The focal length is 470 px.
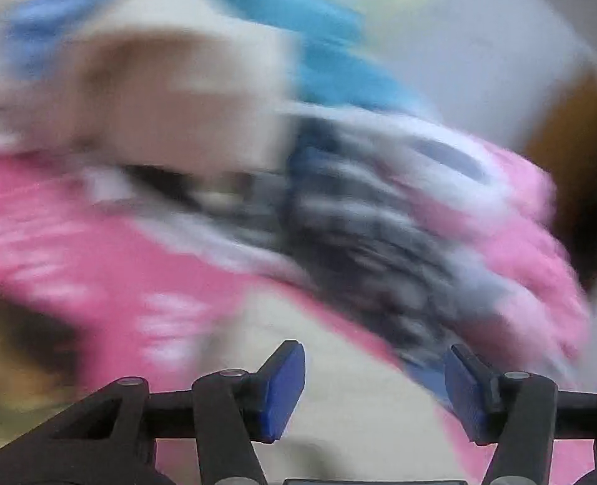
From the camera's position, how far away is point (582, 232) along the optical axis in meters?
2.406

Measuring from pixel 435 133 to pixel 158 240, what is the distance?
0.508 meters

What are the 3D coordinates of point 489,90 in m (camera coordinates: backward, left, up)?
(-2.559, -1.124, 0.922)

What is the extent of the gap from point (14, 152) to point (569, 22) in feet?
10.154

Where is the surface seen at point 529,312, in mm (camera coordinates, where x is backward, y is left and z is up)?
(-743, -398, -123)

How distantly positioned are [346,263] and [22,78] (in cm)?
45.4

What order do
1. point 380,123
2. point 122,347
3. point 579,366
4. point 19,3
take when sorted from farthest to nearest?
point 579,366
point 380,123
point 19,3
point 122,347

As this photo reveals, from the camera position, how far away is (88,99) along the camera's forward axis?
408mm

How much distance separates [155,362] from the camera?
291 mm

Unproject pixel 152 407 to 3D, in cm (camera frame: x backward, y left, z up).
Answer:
(-8.9, 3.1, -3.3)

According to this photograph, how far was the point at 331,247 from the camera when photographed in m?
0.619

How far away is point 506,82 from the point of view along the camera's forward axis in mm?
2545

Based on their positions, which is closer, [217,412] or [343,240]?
[217,412]

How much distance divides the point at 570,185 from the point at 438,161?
2.363 metres

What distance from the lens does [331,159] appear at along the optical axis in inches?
24.67

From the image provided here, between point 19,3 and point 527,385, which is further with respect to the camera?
point 19,3

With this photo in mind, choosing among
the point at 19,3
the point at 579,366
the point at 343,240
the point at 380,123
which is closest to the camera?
the point at 19,3

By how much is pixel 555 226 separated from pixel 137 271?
2914mm

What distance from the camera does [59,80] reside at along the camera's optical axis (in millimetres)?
375

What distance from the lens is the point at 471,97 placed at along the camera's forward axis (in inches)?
101.32

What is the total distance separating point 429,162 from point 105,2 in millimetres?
554

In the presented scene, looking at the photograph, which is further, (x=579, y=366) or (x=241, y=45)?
(x=579, y=366)

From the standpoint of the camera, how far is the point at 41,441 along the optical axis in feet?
0.228
